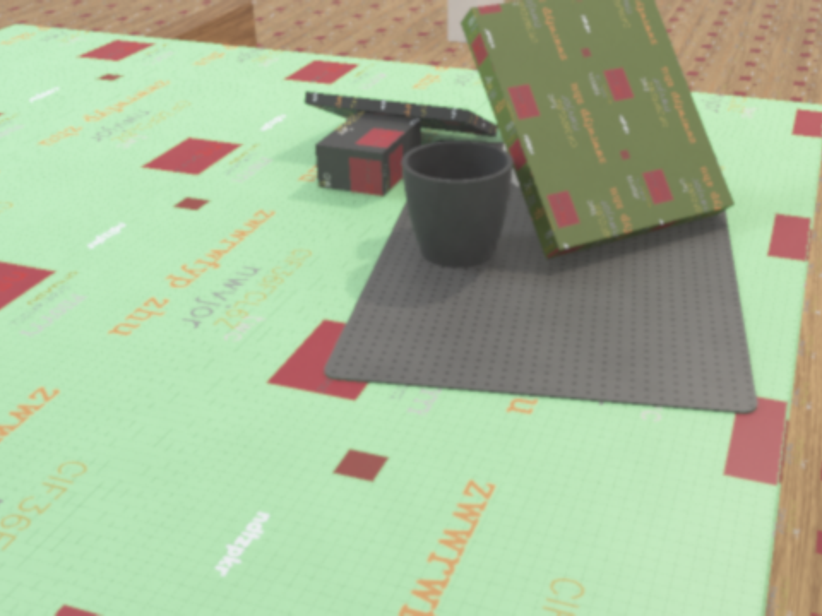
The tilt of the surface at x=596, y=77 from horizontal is 48°.
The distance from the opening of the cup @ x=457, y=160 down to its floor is 6.7 cm.
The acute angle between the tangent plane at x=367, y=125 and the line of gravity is 90°.
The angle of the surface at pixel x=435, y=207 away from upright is 6°.
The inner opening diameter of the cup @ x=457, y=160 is 7.3 cm.
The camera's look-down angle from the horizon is 30°.
